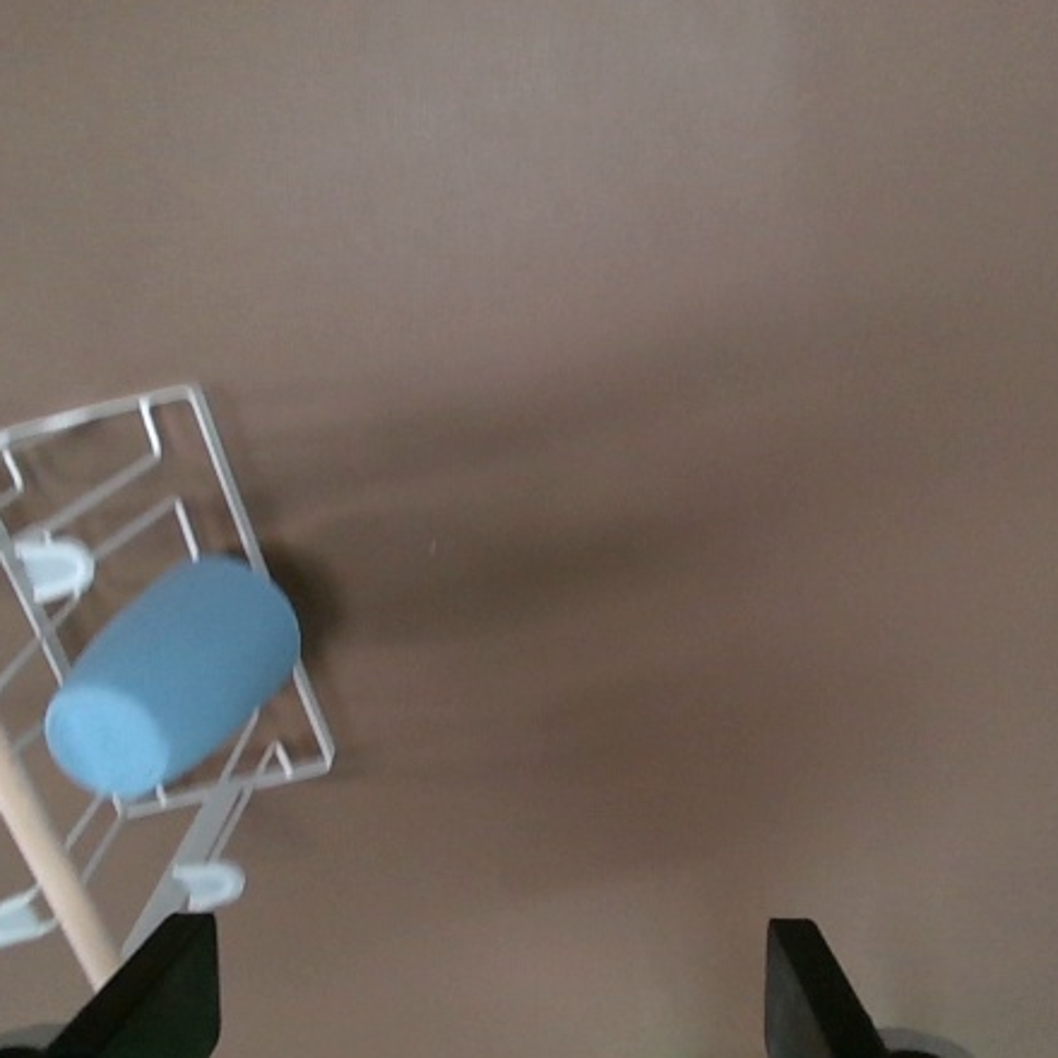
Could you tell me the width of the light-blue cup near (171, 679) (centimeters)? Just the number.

7.2

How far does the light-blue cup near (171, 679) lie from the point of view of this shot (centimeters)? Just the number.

37.6

